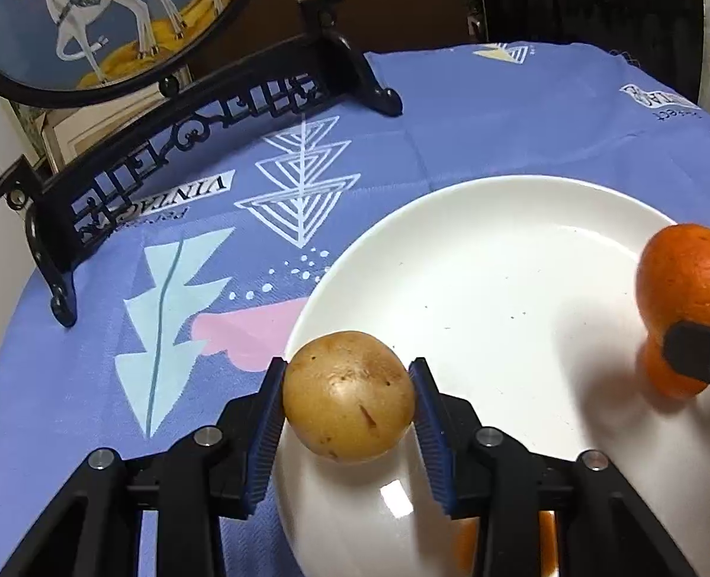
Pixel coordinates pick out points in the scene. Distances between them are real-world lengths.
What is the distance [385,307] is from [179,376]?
0.128 meters

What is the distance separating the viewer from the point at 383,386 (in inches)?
3.86

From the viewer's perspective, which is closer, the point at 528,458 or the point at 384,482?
the point at 528,458

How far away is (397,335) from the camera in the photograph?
0.574 ft

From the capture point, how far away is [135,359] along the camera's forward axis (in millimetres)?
208

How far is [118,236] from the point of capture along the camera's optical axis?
0.973 feet

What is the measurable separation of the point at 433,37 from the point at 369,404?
3.566 feet

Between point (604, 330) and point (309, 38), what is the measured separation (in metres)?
0.361

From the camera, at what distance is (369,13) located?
79.9cm

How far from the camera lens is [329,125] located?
0.347 metres

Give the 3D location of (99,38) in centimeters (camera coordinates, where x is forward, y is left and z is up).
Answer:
(19.0, 21.1, 20.5)

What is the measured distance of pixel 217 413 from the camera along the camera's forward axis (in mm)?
176

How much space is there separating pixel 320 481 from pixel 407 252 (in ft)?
0.390

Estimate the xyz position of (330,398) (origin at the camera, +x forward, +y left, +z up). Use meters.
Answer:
(0.095, 0.006, -0.030)

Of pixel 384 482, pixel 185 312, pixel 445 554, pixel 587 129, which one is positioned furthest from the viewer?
pixel 587 129

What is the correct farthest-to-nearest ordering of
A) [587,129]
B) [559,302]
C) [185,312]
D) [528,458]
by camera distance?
1. [587,129]
2. [185,312]
3. [559,302]
4. [528,458]

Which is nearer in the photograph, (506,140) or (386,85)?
(506,140)

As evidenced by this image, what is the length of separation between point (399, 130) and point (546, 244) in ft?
0.621

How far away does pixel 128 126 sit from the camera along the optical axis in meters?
0.256

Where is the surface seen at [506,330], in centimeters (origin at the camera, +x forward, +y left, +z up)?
(16.9, -7.5, -2.1)

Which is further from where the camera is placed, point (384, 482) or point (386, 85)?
point (386, 85)

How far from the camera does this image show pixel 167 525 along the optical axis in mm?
49
